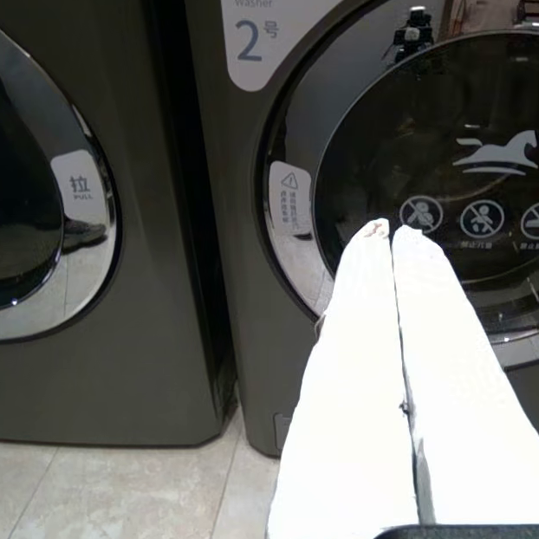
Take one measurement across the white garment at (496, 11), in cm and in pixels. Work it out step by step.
Real size ≈ 5.0 cm
Edge pixels: (463, 9), (515, 13)
Apparent size = √((515 - 463)² + (13 - 9)²) = 52 px
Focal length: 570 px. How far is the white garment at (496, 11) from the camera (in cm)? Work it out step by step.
Distance from the camera = focal length · real size / apparent size = 570 · 5.0 / 52 = 54.8 cm
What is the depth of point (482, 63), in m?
0.584
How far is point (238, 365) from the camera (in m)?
0.923
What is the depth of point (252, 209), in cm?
70.9
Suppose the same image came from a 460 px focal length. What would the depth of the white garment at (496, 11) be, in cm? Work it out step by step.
Distance from the camera = focal length · real size / apparent size = 460 · 5.0 / 52 = 44.2 cm
